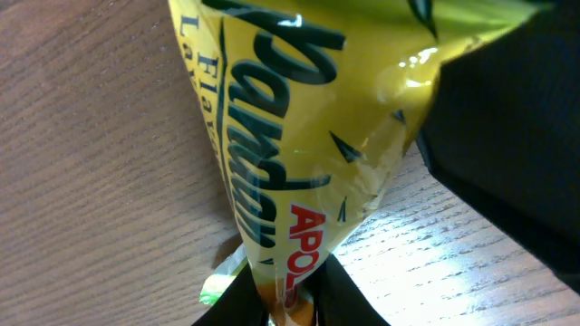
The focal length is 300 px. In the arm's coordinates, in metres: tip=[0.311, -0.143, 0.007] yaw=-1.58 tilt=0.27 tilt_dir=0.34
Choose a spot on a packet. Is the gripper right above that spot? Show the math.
Packet: pixel (313, 71)
Where the gripper would land: (289, 267)
Gap right in the picture ~ 0.007 m
Gap up in the picture ~ 0.057 m
Picture right, in the arm's axes = (cos(yaw), sin(yaw)) = (cos(-1.58), sin(-1.58)) = (-0.009, -1.000)
Picture up, in the arm's axes = (-sin(yaw), cos(yaw)) = (1.000, -0.009)
Move = gap right * picture right + gap up * picture up = 0.007 * (-0.009, -1.000) + 0.057 * (1.000, -0.009) = (0.057, -0.008) m
Goal = tip + move = (0.311, -0.143) + (0.057, -0.008) = (0.368, -0.151) m
Length of the move = sqrt(0.057**2 + (-0.008)**2) = 0.058 m
Lined up (within 0.02 m)? 0.058 >= 0.02, so no
